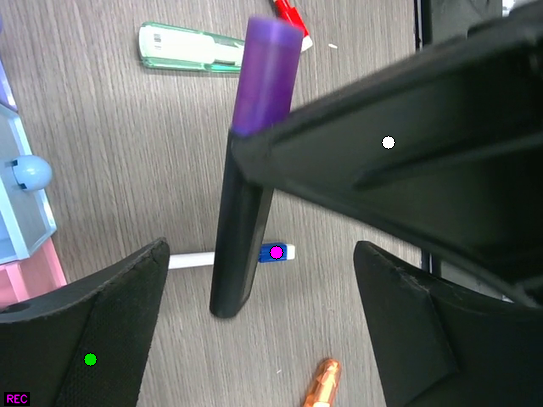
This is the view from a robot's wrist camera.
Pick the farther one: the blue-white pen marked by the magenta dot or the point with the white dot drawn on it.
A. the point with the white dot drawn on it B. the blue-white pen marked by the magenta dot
B

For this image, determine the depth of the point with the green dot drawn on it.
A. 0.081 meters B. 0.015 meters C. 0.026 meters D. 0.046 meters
A

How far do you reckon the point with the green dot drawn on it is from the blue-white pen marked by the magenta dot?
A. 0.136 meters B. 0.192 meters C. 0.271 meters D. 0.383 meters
B

